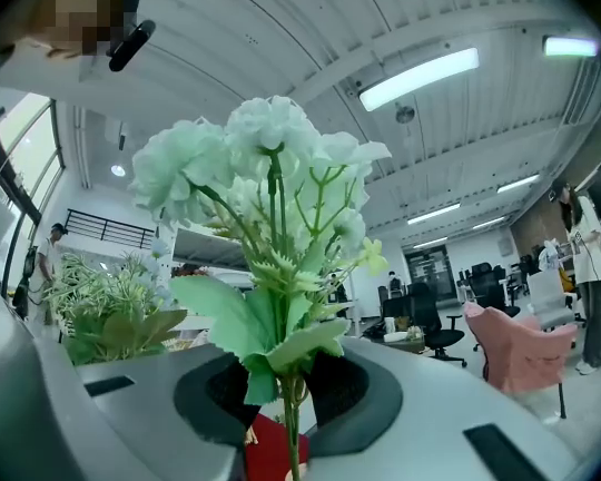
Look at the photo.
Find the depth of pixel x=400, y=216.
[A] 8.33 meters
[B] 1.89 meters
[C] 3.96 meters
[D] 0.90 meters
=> C
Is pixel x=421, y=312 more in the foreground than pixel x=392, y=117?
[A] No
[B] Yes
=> A
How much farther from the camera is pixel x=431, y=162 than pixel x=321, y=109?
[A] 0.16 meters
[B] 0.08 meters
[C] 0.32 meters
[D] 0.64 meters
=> D
